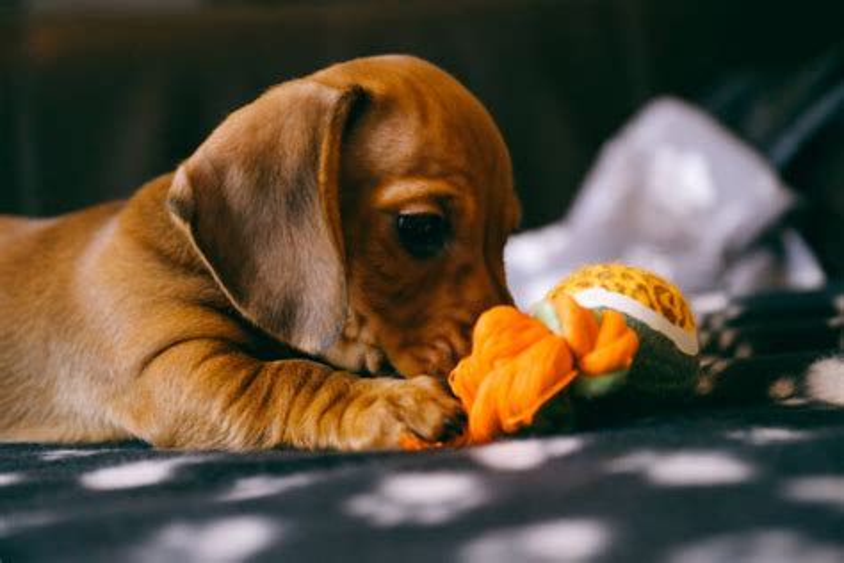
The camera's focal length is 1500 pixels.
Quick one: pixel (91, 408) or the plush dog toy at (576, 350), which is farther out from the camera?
pixel (91, 408)
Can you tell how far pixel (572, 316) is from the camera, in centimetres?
55cm
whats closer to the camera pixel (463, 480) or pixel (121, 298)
pixel (463, 480)
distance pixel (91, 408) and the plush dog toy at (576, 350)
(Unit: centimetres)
27cm
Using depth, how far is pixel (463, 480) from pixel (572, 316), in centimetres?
8cm
